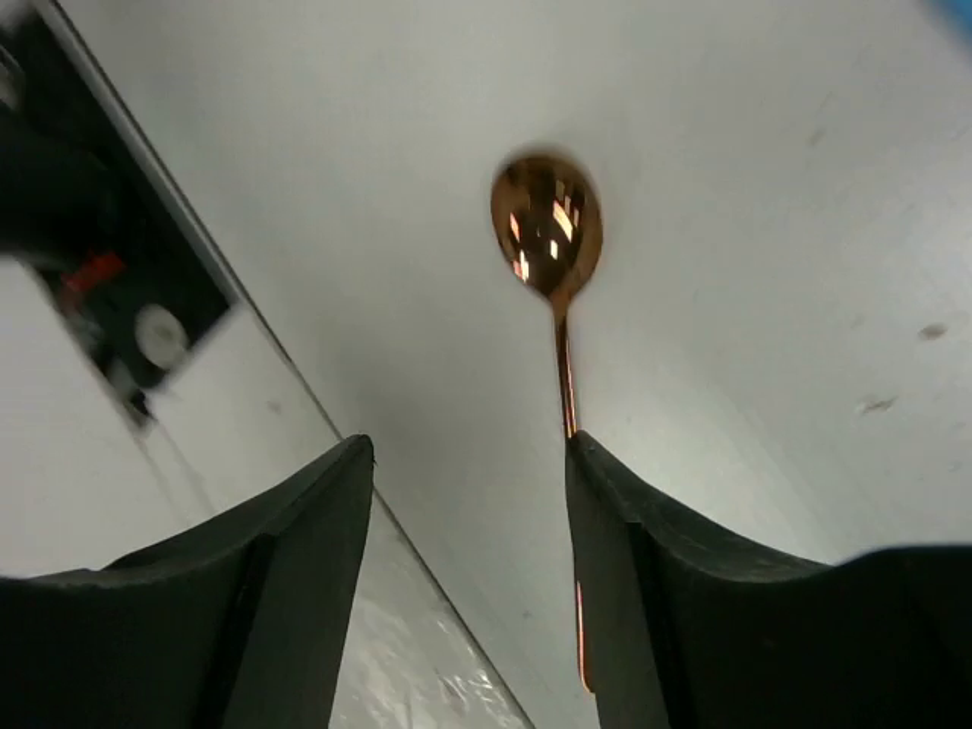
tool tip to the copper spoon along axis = 8 cm
